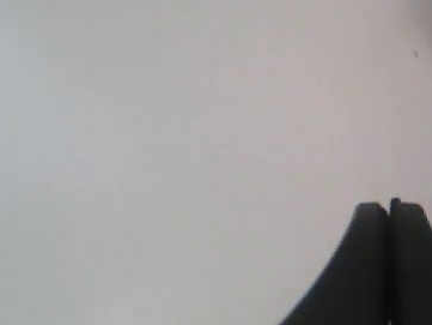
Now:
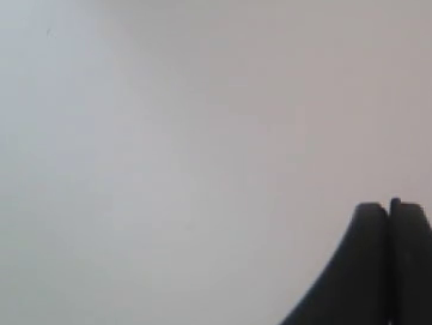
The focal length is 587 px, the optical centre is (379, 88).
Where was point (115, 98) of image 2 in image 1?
out of view
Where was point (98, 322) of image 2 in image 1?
out of view
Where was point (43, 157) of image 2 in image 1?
out of view
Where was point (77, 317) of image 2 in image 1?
out of view
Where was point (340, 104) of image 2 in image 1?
[213, 243]
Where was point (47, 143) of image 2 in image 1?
out of view
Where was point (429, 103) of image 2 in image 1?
[311, 248]
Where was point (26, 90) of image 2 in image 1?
out of view
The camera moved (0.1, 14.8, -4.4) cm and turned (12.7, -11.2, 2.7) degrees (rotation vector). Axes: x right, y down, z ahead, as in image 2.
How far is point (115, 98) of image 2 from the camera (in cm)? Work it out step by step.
Same point in image 1: out of view, so can't triangulate
Estimated depth ≈ 39.4 cm
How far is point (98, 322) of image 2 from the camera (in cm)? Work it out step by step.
Same point in image 1: out of view, so can't triangulate
Estimated depth ≈ 27.8 cm
